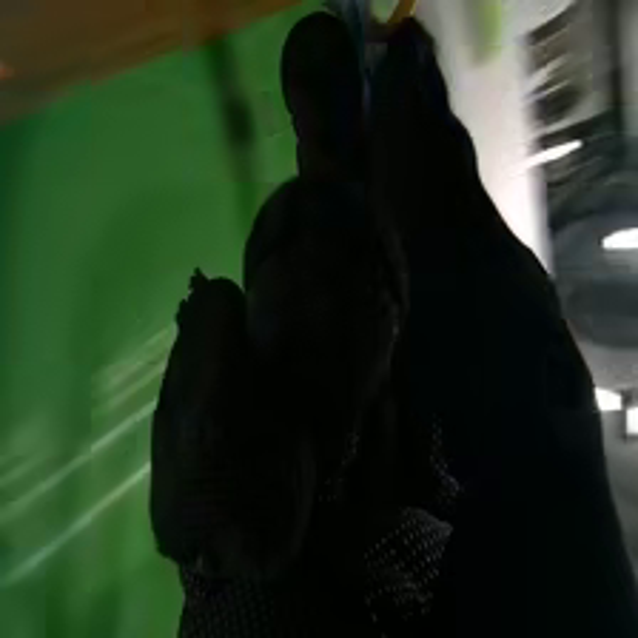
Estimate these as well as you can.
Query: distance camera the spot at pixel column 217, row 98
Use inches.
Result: 14.6
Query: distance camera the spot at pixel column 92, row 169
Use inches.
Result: 12.7
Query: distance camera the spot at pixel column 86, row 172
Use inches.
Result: 12.7
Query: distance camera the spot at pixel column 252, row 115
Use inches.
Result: 15.4
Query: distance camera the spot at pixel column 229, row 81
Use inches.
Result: 14.8
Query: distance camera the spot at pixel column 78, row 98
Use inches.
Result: 12.2
